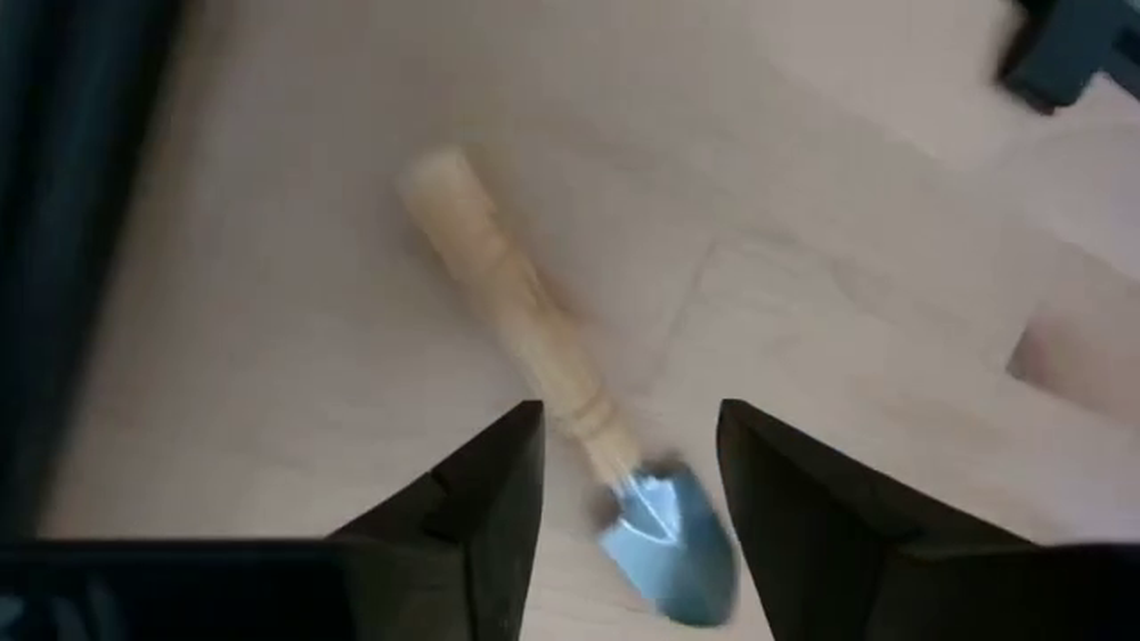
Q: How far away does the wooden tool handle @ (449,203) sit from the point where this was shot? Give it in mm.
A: About 137 millimeters
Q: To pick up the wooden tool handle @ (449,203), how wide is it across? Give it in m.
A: About 0.016 meters
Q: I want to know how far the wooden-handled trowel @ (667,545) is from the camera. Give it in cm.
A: About 17.5 centimeters
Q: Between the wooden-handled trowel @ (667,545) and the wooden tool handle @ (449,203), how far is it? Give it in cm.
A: About 11.8 centimeters
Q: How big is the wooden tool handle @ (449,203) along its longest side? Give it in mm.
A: About 98 millimeters
